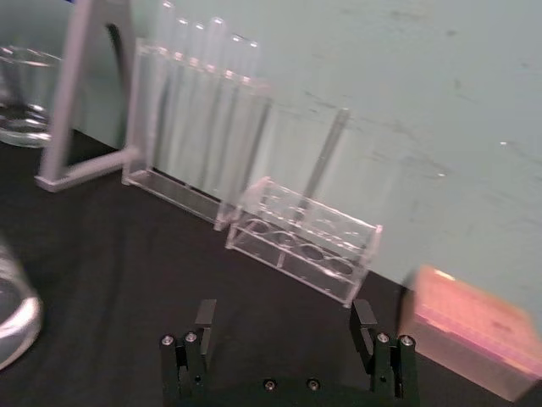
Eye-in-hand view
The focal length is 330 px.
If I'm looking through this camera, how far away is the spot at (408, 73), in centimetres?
About 34.4 centimetres.
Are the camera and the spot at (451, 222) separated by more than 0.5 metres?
No.
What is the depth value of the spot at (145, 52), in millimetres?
About 377 millimetres.
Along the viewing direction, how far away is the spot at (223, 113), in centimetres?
About 43.4 centimetres.
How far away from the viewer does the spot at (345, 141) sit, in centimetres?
About 39.4 centimetres.
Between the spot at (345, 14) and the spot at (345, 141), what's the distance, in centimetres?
About 13.3 centimetres.
